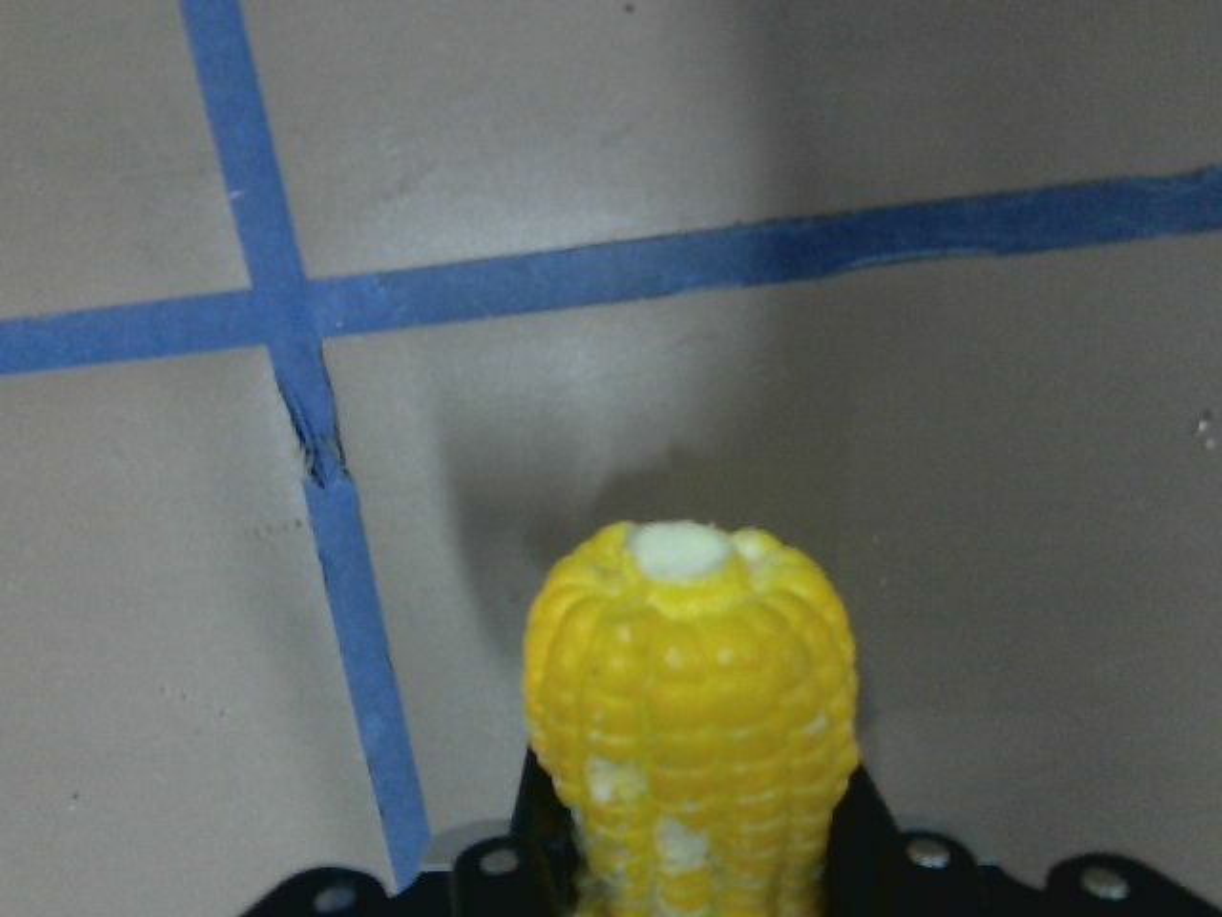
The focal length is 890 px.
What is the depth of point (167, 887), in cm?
19.6
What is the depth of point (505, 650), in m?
0.172
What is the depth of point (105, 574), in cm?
17.3
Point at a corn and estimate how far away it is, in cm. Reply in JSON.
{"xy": [690, 682], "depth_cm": 11.2}
